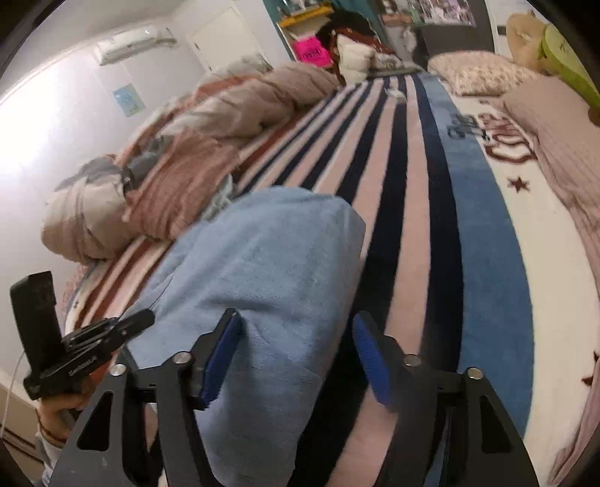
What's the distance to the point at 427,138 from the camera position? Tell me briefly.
30.9 centimeters or so.
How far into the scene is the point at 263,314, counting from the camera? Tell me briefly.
Close to 12.2 centimeters.
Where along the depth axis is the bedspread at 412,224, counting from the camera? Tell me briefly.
Approximately 20.9 centimeters.
